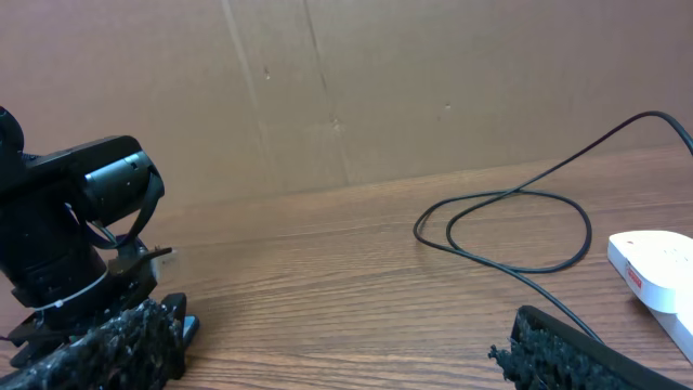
### Is it a move to the right to line the TCP up with the white adapter?
A) Yes
B) No
A)

### How far is the white adapter beyond where the jaws currently end, along the gripper axis?
A) 7 inches
B) 10 inches
C) 21 inches
D) 14 inches
A)

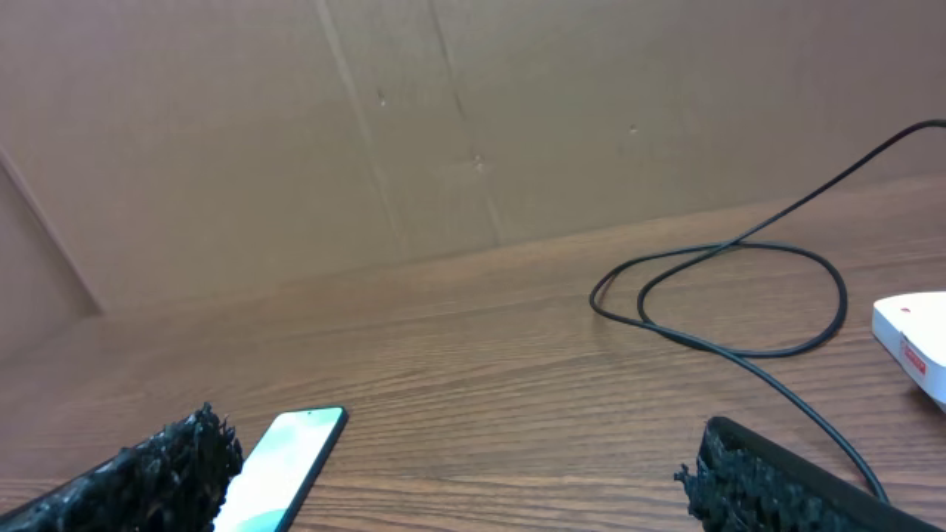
### Is it a move to the right to line the TCP up with the white adapter?
A) Yes
B) No
A)

### How far is the white adapter beyond where the jaws currently end, along the gripper axis?
A) 2 inches
B) 14 inches
C) 7 inches
D) 3 inches
C)

